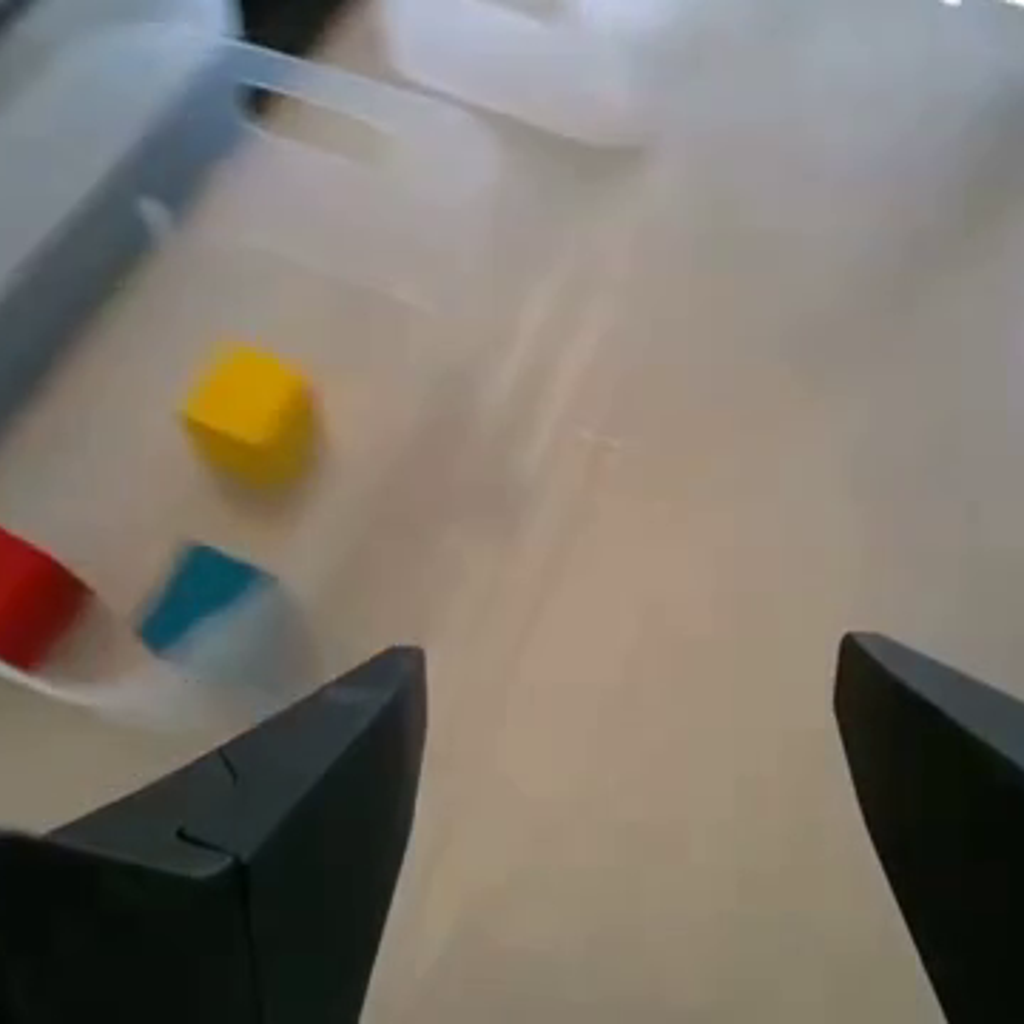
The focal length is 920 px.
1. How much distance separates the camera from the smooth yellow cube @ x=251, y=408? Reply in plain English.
In camera coordinates, the smooth yellow cube @ x=251, y=408 has a depth of 27.2 centimetres.
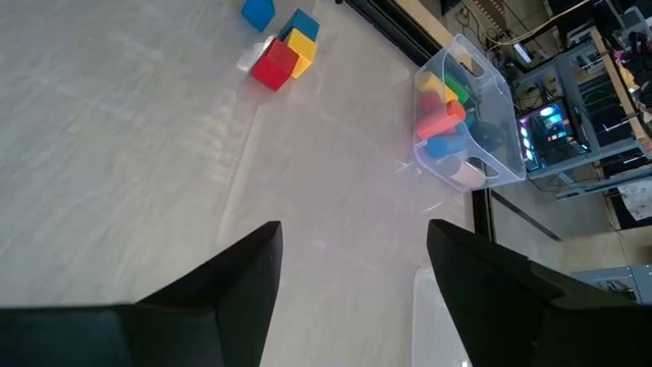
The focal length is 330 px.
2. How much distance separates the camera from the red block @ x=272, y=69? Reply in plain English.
In camera coordinates, the red block @ x=272, y=69 has a depth of 30.6 centimetres.
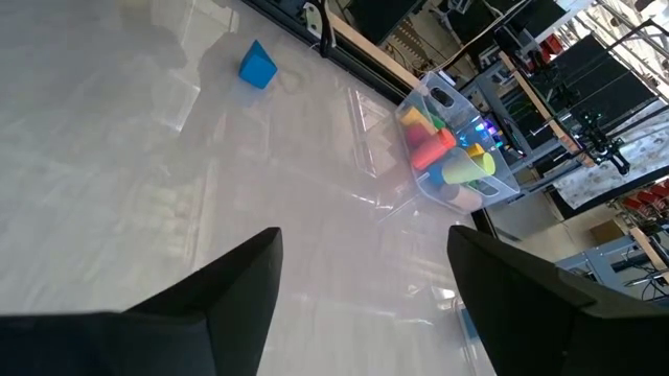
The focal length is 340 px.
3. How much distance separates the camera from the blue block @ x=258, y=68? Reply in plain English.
In camera coordinates, the blue block @ x=258, y=68 has a depth of 33.4 centimetres.
